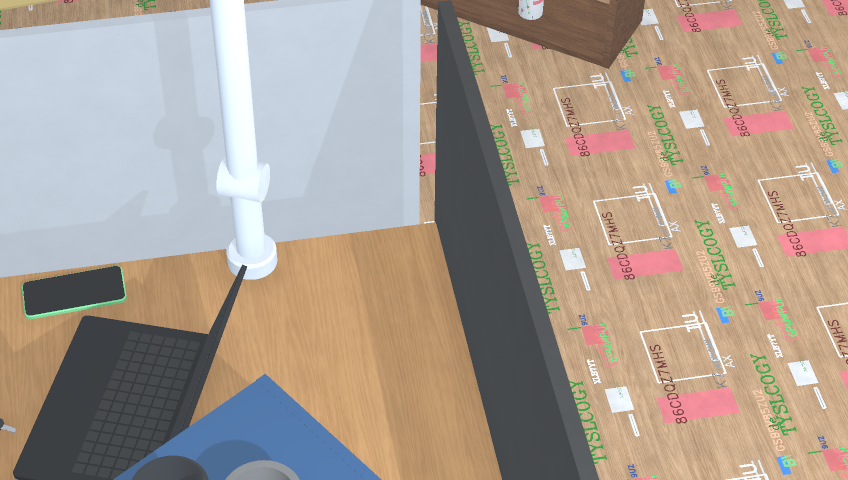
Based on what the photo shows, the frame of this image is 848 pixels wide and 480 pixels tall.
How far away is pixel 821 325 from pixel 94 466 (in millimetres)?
1692

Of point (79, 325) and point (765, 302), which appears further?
point (765, 302)

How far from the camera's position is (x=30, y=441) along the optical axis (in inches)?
88.79

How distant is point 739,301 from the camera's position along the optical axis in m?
3.339

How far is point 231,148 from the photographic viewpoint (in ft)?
7.544

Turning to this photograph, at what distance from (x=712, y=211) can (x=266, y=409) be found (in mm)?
1814

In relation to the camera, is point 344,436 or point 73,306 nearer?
point 344,436

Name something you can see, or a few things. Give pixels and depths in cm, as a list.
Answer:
- laptop (119,396): 231.0 cm

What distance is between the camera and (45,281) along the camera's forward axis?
2.469 metres

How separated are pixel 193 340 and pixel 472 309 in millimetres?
433

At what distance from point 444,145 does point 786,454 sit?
1126mm

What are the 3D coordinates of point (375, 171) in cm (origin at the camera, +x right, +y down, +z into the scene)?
(-8.7, -12.3, 282.8)

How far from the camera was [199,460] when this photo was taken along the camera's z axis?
6.184 ft

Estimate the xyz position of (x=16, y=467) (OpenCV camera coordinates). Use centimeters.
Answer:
(-57.8, 32.3, 222.4)

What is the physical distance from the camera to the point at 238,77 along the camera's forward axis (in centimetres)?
220.3

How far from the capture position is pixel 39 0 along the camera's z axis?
13.151 feet

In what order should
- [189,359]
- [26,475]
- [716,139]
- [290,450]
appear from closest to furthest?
[290,450]
[26,475]
[189,359]
[716,139]

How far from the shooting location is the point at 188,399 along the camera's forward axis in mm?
2179
